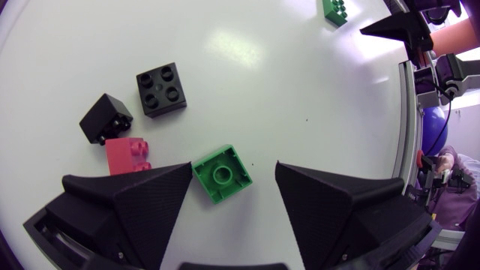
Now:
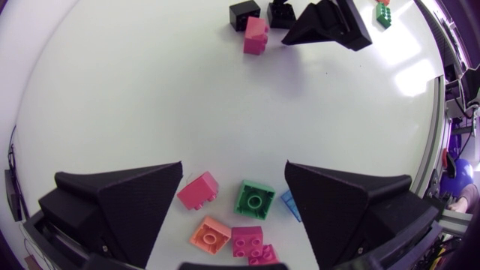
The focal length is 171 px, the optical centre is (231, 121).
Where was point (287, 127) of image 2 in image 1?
[213, 248]
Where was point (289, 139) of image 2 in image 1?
[219, 256]
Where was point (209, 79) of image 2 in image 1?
hidden
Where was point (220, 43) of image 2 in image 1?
[99, 169]
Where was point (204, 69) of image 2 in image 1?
hidden
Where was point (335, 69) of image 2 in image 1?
[266, 150]
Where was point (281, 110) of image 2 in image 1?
[200, 236]
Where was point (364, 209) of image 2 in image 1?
on the gripper
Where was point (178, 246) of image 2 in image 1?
out of view
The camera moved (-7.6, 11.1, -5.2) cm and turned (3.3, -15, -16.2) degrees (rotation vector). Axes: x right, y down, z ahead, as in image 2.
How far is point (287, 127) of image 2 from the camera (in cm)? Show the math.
Match in image 1: (213, 248)
Lens distortion: too large to triangulate
Estimated depth ~ 17.4 cm
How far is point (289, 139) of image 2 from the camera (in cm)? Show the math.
Match in image 1: (219, 256)
Lens distortion: too large to triangulate
Estimated depth ~ 17.2 cm
